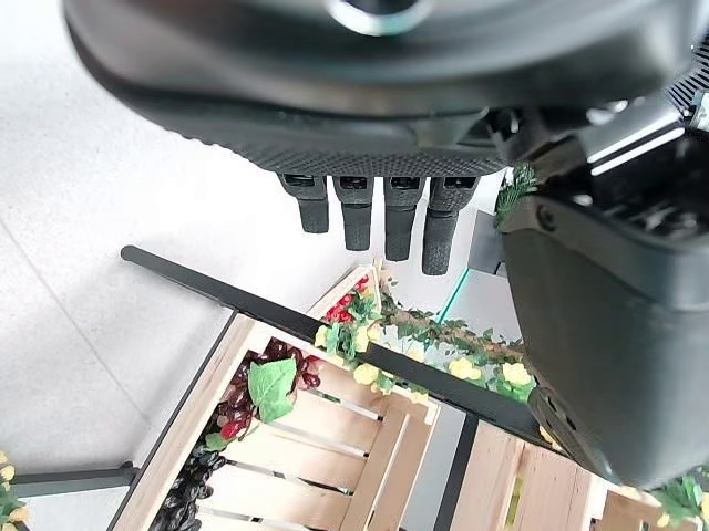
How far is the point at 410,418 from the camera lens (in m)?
0.607

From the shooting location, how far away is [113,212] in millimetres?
599

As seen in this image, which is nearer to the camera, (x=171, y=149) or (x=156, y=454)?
(x=156, y=454)

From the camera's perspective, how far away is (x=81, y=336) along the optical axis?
610 millimetres

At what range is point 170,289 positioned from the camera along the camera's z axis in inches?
28.71

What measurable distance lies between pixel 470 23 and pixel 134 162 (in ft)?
2.408

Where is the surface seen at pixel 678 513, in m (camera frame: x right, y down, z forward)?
(0.282, 0.219, 0.306)

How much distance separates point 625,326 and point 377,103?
2.12 inches

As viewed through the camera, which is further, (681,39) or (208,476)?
(208,476)

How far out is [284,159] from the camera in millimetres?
82

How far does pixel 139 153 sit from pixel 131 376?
0.451 m

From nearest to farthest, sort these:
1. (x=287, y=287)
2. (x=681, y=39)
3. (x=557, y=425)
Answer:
(x=681, y=39) < (x=557, y=425) < (x=287, y=287)

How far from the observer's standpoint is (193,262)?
0.762 meters

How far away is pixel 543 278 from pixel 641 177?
23 millimetres

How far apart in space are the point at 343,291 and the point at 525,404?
1.004 m

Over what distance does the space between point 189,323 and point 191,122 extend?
0.843 metres

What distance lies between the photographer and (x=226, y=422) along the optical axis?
1.402 ft

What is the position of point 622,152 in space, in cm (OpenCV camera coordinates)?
(3.8, -1.9, 5.2)

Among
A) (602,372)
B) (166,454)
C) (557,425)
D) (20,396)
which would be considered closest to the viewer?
(602,372)

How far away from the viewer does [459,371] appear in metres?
0.397

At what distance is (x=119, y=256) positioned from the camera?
2.056 ft

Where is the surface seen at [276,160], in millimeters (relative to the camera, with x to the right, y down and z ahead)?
(-23, -28, 82)
